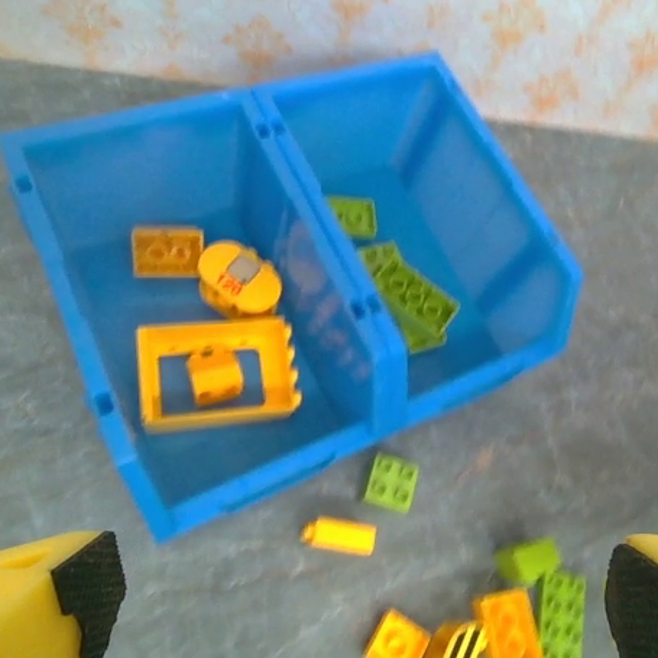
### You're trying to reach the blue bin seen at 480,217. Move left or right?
Right

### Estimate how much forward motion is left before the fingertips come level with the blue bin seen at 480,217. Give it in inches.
Approx. 14.4 inches

